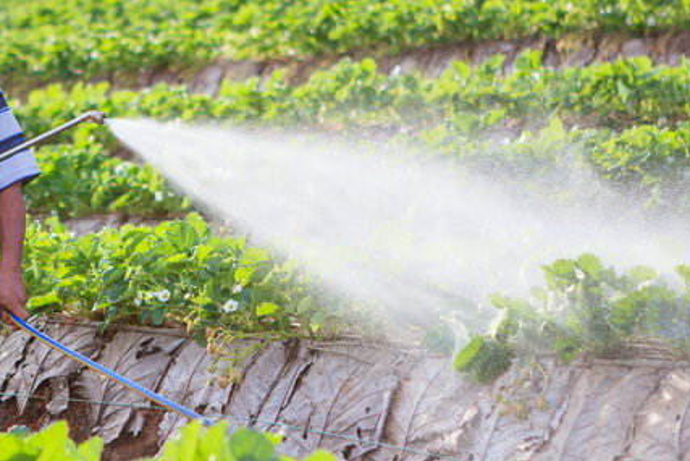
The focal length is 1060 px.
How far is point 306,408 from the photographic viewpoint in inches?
152

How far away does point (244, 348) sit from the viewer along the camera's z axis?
4.08 meters

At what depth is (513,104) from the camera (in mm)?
6648

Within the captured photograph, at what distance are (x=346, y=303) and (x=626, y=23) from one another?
4867mm

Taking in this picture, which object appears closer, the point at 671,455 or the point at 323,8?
the point at 671,455

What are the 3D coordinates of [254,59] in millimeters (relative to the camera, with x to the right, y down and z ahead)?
(-818, -1553, 9533)

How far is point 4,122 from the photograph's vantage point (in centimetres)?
370

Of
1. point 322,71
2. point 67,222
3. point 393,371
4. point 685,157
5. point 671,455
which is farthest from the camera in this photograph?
point 322,71

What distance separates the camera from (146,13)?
1175 centimetres

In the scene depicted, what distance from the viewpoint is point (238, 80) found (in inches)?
370

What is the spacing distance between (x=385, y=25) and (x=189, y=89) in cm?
197

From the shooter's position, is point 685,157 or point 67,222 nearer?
point 685,157

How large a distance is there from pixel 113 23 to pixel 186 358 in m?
8.11

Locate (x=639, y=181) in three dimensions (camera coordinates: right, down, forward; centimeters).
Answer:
(134, -23, 504)

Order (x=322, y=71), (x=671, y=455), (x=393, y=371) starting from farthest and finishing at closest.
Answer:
(x=322, y=71), (x=393, y=371), (x=671, y=455)

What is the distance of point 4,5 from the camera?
49.0 ft

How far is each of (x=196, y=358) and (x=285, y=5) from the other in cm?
667

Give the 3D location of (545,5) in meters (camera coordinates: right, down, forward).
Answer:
(1.55, -1.75, 8.37)

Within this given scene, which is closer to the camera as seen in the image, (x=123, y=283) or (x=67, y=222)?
(x=123, y=283)

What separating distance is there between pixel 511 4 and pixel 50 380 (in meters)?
5.51

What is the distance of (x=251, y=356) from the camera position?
4.08 m

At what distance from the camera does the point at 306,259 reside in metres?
4.03

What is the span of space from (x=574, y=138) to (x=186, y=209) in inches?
83.3
